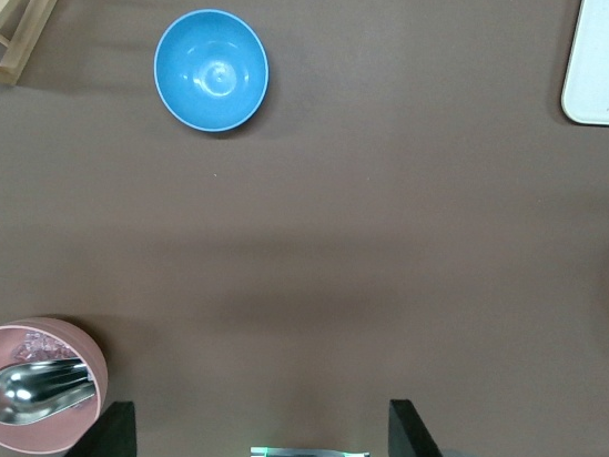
the spot at (217, 150) camera range (centimeters):
57.1
shallower of the spot at (365, 414) and the spot at (23, 153):
spot at (23, 153)
the spot at (524, 224) camera range (centimeters):
59.6
